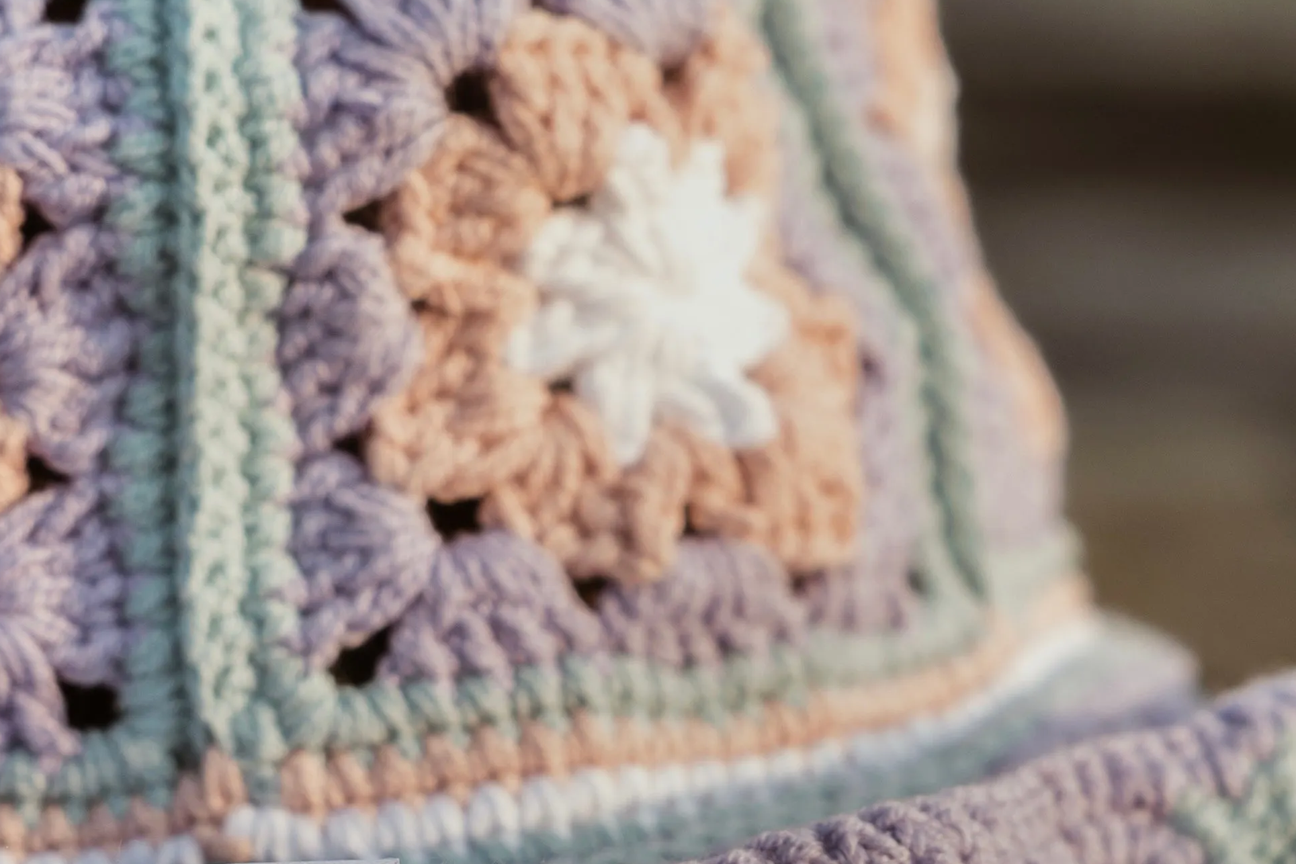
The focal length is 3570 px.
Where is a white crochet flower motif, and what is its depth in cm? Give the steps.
Pixel: (655, 300)
Edges: (630, 126), (674, 420)
Span in the image = sqrt((674 - 630)**2 + (420 - 126)**2) = 297 px
Real span ~ 2.9 cm
Distance = focal length * real span / span in the image = 3570 * 2.9 / 297 = 34.9 cm
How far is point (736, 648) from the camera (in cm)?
34.7
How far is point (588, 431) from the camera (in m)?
0.34
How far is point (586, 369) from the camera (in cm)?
34.3
